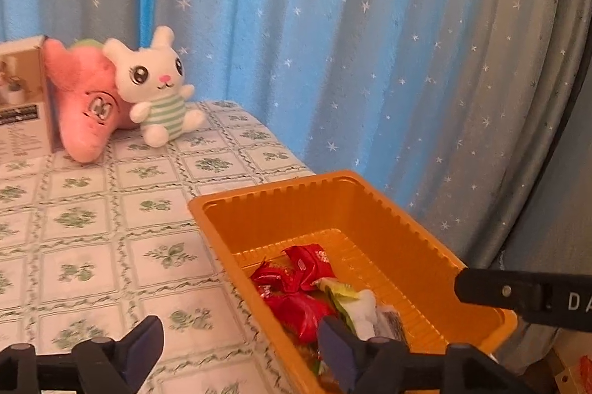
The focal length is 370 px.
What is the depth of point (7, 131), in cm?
48.6
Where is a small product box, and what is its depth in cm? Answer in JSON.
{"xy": [8, 100], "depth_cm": 45.8}
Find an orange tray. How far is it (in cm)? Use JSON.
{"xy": [376, 247], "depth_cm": 40.2}
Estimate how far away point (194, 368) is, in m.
0.288
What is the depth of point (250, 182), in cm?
51.3
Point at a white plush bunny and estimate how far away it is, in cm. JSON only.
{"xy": [148, 73], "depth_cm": 50.9}
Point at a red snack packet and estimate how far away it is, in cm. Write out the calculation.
Pixel: (307, 258)
Edges: (295, 271), (327, 257)
Apparent span = √((327 - 295)² + (271 - 257)²) = 35 px
Real span ≈ 3.5 cm
Depth = focal length · real span / apparent span = 370 · 3.5 / 35 = 37.0 cm
